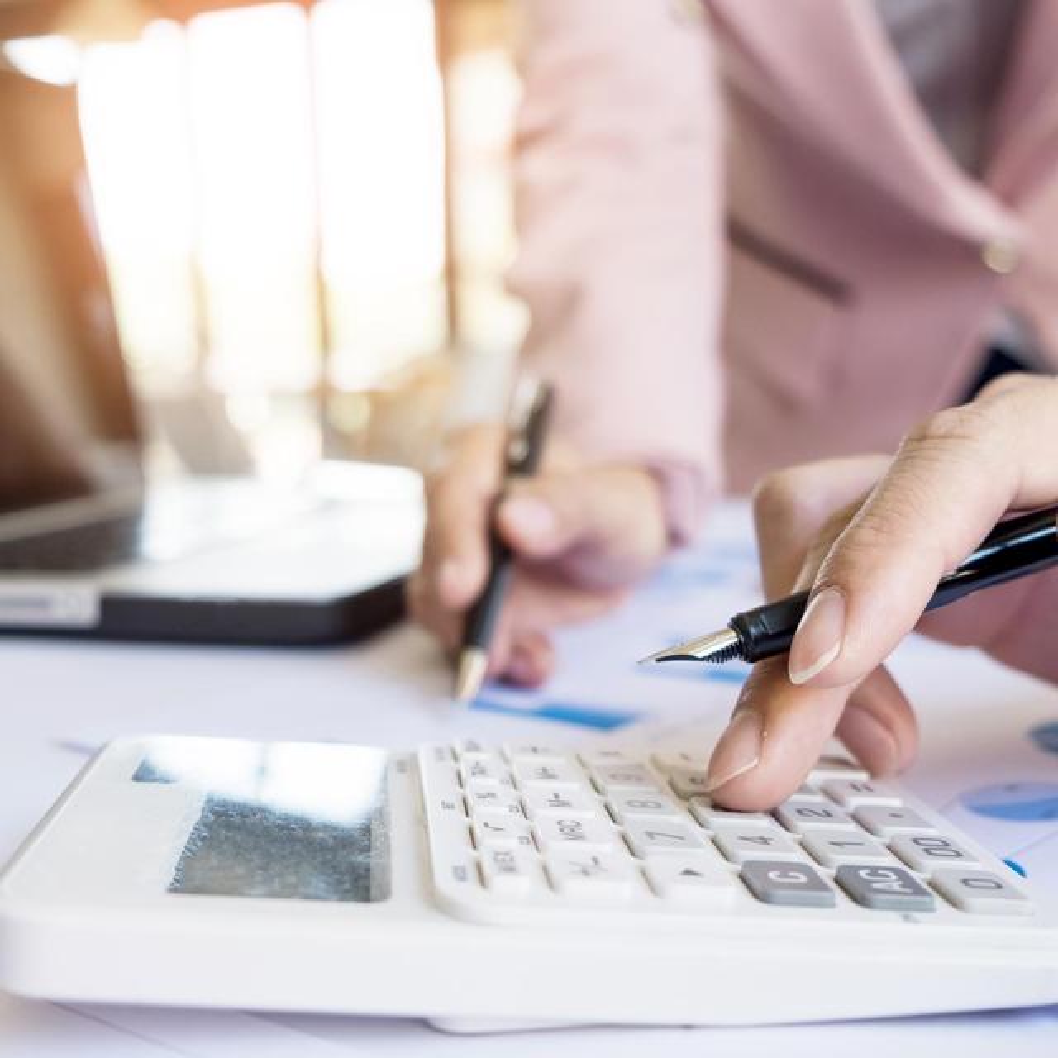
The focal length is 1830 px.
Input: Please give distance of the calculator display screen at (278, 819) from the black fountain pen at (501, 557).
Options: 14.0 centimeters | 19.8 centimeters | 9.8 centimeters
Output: 19.8 centimeters
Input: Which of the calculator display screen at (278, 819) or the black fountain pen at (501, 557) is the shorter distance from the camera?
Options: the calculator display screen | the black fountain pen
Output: the calculator display screen
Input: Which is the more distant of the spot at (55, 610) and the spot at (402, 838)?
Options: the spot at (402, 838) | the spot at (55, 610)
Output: the spot at (55, 610)
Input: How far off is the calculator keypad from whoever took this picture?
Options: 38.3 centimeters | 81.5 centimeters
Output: 38.3 centimeters
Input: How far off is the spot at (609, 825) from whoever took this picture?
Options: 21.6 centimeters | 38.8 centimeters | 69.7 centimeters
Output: 38.8 centimeters
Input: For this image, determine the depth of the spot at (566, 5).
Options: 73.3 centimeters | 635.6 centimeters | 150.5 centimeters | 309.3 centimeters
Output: 73.3 centimeters
